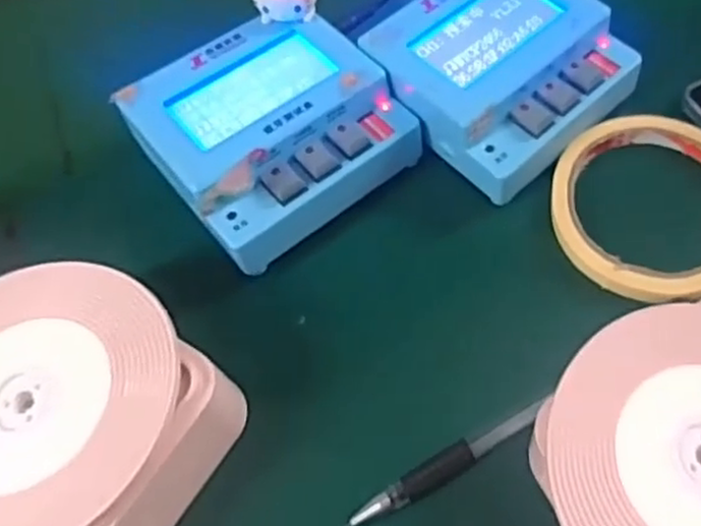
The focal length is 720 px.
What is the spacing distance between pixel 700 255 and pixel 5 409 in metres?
0.27

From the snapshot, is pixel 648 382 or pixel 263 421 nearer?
pixel 648 382

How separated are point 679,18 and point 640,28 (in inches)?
0.99

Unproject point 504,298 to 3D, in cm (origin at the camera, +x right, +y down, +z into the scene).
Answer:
(7.1, 1.5, 32.6)

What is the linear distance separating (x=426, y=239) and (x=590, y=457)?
131 mm

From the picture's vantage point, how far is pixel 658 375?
242 mm

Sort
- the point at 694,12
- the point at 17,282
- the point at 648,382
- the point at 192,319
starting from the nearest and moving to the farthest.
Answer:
the point at 648,382 → the point at 17,282 → the point at 192,319 → the point at 694,12

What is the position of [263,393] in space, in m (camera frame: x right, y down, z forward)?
(-0.033, 0.050, 0.315)

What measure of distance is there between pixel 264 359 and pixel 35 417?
0.271 feet

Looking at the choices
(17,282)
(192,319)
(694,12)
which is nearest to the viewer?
(17,282)

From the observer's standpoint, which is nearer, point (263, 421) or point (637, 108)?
point (263, 421)

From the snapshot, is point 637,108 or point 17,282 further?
point 637,108

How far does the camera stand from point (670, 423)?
0.24 metres

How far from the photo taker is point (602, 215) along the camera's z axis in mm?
322

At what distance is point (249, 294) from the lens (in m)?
0.33

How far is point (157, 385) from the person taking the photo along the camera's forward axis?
0.27 meters

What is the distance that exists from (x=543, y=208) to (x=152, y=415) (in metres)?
0.18

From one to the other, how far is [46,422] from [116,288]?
0.05m

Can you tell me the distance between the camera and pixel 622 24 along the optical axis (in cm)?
43.4

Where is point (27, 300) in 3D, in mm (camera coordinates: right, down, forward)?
(-115, 11, 295)

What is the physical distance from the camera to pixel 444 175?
0.34 metres

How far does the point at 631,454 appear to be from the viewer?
0.23 meters

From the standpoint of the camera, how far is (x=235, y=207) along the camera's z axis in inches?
12.61
